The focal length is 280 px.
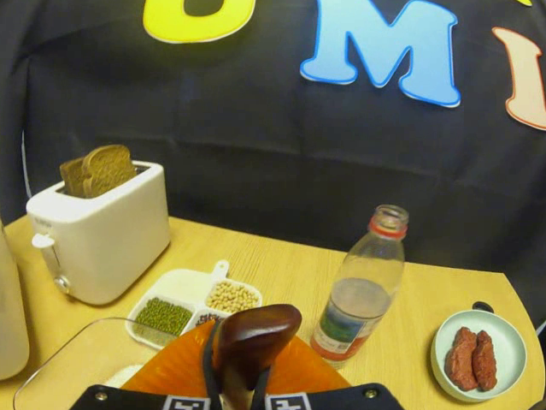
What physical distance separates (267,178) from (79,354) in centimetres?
50.8

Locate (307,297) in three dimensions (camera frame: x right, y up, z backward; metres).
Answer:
(0.057, -0.163, -0.409)

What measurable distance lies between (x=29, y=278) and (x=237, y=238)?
42.2 cm

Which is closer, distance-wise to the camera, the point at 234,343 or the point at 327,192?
the point at 234,343

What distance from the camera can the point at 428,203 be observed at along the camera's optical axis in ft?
1.79

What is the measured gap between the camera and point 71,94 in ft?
1.81

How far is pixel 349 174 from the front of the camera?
0.56 metres

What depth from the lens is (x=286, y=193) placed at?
0.60 meters

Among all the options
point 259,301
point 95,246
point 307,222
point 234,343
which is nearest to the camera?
point 234,343

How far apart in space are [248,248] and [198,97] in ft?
1.25

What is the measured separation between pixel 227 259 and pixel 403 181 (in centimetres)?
40.2

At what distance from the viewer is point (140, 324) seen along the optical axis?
294 mm

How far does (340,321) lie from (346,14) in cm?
60.9

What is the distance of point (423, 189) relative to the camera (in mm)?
538

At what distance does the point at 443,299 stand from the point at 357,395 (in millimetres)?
463

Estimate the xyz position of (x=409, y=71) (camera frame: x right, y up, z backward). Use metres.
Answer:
(0.294, 0.307, -0.457)

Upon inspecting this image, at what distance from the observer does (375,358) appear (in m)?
0.30

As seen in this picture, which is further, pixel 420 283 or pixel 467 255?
pixel 467 255

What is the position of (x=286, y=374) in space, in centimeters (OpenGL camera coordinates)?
(0.8, -7.4, -8.8)

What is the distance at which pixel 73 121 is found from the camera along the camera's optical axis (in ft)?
1.93

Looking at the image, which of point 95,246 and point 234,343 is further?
point 95,246

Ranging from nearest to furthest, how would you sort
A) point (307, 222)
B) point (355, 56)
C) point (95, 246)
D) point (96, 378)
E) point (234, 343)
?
1. point (234, 343)
2. point (96, 378)
3. point (95, 246)
4. point (355, 56)
5. point (307, 222)

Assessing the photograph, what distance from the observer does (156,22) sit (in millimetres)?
476
